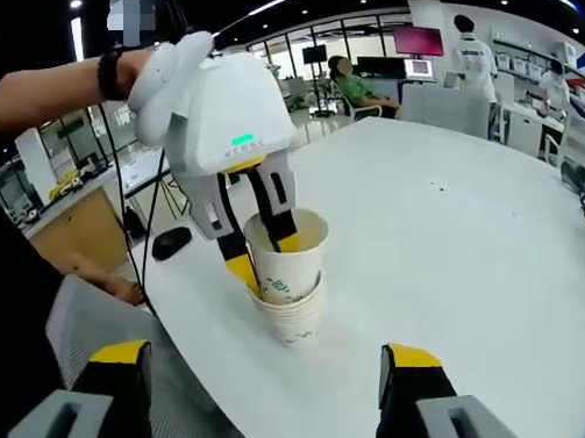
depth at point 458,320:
25.6 centimeters
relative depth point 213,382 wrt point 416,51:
-179.3 centimeters
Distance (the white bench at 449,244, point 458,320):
15.5 centimeters
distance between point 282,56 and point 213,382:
652.0 centimeters
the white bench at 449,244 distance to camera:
37.1 centimeters
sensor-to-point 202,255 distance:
45.7 centimeters
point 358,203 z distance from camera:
51.5 centimeters
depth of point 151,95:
8.6 centimeters
